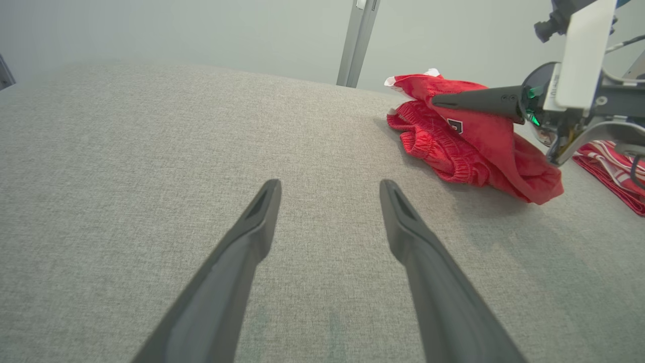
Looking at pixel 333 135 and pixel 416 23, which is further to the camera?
pixel 416 23

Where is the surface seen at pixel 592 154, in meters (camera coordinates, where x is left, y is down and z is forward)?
(-0.420, -0.026, 0.366)

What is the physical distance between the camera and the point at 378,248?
0.639ft

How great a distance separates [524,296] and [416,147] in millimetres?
157

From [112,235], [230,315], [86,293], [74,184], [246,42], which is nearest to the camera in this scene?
[230,315]

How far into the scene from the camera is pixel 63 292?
0.136 metres

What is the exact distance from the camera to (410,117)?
284mm

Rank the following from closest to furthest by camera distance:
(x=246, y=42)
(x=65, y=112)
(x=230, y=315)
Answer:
1. (x=230, y=315)
2. (x=65, y=112)
3. (x=246, y=42)

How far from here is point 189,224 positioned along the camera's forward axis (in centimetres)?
18.0

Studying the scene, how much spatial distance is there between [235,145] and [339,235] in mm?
140

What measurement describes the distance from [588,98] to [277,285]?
8.68 inches

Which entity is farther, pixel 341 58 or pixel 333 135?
pixel 341 58

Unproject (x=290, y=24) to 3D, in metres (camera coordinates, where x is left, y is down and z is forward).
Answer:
(0.092, -0.397, 0.660)

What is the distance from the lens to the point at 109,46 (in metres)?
0.655

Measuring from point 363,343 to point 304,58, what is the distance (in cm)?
72.3

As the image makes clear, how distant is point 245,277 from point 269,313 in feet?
0.330

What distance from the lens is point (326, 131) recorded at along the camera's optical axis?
301mm

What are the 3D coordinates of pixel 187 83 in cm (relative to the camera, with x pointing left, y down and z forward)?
(19.3, -12.3, 34.1)

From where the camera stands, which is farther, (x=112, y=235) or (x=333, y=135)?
(x=333, y=135)

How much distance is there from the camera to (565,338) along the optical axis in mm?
177

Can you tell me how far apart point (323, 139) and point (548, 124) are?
0.198 m

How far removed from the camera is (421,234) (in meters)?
0.076

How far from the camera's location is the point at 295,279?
0.168 metres
